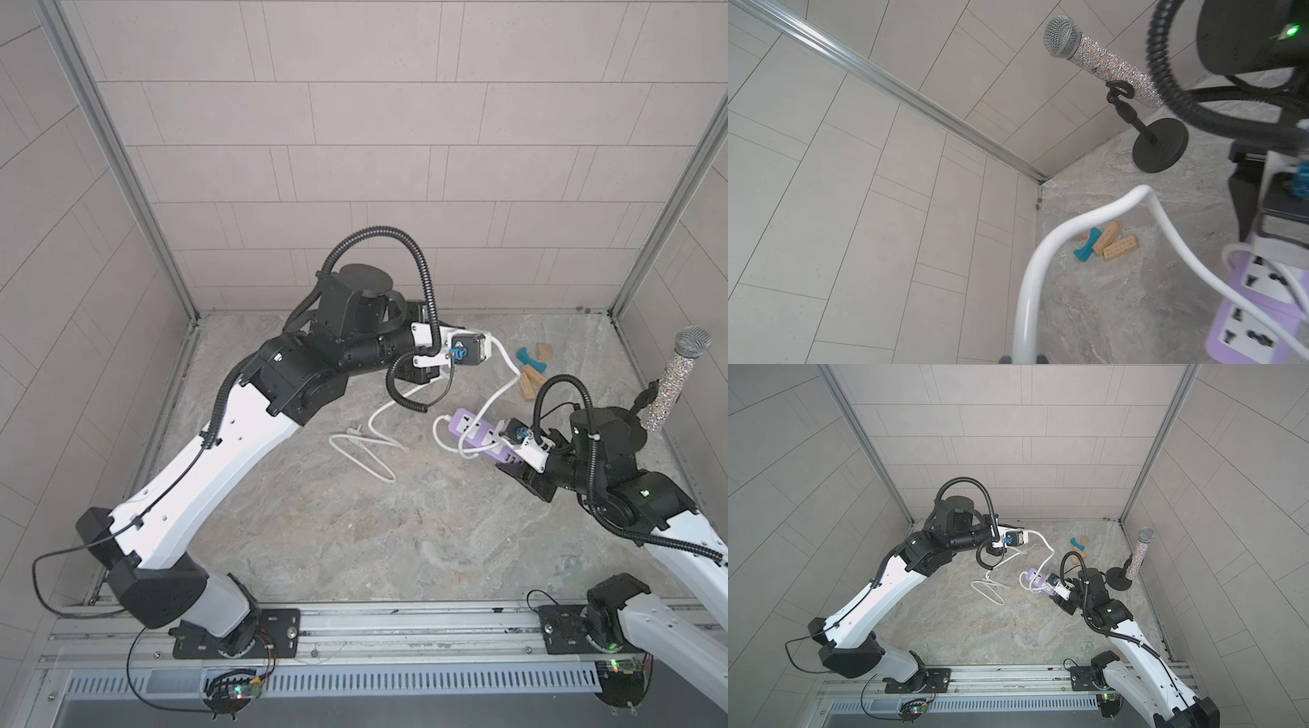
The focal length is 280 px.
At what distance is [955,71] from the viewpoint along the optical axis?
68.7 centimetres

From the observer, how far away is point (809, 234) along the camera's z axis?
0.473 metres

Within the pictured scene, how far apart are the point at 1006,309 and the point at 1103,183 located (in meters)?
0.372

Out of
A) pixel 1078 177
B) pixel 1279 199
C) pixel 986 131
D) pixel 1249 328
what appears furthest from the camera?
pixel 986 131

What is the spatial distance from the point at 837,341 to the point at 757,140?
13.45 inches

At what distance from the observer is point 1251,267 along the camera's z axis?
231mm

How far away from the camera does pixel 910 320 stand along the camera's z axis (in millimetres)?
522

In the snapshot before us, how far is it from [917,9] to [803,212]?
1.371 ft

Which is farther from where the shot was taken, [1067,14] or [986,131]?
[986,131]

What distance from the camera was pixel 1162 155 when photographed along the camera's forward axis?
1.879 feet

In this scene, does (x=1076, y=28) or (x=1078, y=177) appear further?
(x=1078, y=177)

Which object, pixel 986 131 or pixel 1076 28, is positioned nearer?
pixel 1076 28

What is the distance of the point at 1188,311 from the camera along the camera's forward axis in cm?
42.8

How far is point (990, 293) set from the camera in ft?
2.129

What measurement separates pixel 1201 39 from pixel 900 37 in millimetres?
609

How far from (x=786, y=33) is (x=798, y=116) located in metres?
0.185

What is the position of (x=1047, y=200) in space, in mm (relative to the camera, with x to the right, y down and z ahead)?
(89, 56, 834)

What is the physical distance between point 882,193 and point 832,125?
0.504 feet

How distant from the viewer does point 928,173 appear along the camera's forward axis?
0.663 meters

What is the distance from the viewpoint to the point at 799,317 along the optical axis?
426mm

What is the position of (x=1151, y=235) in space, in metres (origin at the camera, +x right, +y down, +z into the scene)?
(0.259, 0.099, 0.531)

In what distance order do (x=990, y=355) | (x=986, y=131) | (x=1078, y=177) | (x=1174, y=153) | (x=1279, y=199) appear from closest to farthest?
(x=1279, y=199)
(x=1174, y=153)
(x=990, y=355)
(x=1078, y=177)
(x=986, y=131)

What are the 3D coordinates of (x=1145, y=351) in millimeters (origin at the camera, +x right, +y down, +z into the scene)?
(218, 273, 451)
